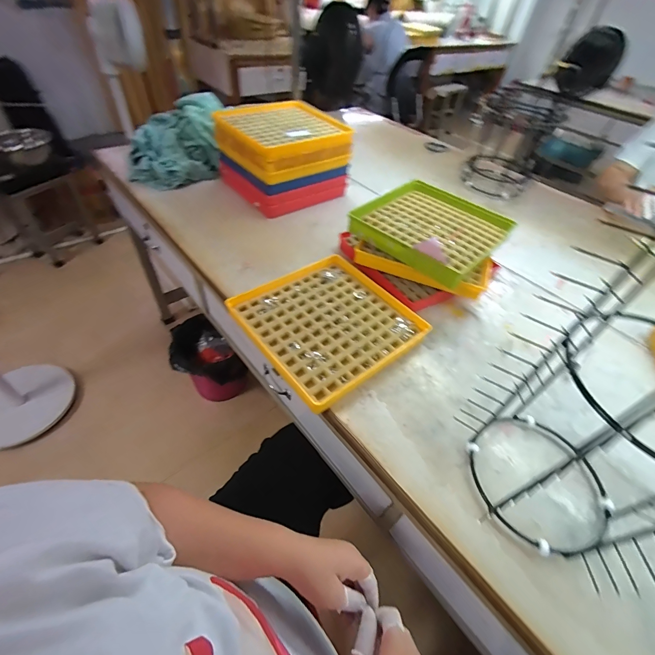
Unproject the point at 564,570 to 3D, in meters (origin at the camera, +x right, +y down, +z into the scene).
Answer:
(0.276, 0.283, 0.390)

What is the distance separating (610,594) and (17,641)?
538 mm

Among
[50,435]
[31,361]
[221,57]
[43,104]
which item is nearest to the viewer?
[50,435]

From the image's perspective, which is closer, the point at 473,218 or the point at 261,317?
the point at 261,317

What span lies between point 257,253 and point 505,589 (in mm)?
714

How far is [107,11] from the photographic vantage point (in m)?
1.35

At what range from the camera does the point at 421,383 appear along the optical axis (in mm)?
561

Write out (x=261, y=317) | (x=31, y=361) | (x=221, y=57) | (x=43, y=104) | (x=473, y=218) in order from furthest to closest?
(x=221, y=57) > (x=43, y=104) > (x=31, y=361) > (x=473, y=218) > (x=261, y=317)

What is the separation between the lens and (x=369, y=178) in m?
1.19

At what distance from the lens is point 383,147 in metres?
1.21

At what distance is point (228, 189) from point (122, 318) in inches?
38.38

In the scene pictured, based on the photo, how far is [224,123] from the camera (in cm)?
79.9

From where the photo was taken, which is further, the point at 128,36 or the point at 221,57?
the point at 221,57

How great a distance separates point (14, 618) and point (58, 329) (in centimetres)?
170.5

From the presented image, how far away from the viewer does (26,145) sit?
5.177ft

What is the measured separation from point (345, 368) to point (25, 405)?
127.1 centimetres

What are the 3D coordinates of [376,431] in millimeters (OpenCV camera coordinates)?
(72, 155, 496)

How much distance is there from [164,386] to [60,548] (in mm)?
1144

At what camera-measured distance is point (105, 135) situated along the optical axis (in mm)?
2049

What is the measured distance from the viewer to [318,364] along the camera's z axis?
1.804ft

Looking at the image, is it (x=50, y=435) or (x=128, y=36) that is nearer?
(x=50, y=435)

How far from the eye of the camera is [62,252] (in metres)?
1.85

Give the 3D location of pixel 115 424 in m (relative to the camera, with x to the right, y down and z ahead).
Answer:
(-0.741, 0.341, 1.171)
